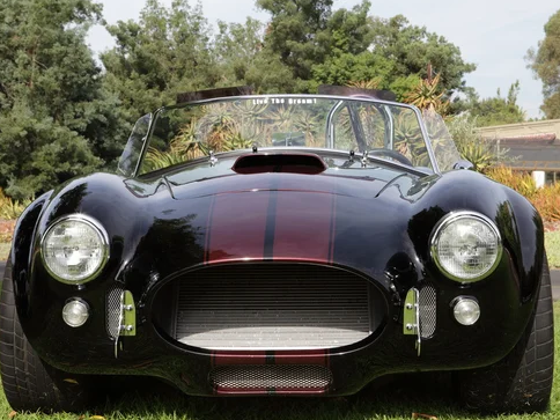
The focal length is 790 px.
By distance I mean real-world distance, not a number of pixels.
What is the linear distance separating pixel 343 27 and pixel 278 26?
12.4 ft

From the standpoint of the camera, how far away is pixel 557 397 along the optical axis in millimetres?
3228

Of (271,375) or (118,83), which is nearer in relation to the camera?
(271,375)

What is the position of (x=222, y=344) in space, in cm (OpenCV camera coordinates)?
(-19, 44, 259)

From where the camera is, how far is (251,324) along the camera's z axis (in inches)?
105

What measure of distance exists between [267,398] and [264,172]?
36.5 inches

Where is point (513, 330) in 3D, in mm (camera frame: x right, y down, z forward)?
(782, 404, 2655)

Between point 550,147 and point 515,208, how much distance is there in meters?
34.9

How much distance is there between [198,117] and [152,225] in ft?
5.33

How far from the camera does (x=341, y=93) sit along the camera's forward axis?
448 centimetres

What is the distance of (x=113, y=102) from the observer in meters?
31.5

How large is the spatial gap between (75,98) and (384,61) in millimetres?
19126

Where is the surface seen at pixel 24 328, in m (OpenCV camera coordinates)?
(-0.87, 0.40, 2.71)

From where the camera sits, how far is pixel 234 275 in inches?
110

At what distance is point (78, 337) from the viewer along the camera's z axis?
8.63ft

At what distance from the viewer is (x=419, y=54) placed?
1889 inches

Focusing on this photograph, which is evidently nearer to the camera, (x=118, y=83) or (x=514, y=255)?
(x=514, y=255)

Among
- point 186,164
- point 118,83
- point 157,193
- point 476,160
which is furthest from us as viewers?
point 118,83

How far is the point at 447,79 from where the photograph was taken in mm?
48722

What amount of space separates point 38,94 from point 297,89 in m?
17.8

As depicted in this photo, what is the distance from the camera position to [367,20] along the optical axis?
49833mm

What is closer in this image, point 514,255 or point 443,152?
point 514,255

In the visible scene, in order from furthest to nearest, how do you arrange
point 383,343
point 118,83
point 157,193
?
point 118,83 → point 157,193 → point 383,343
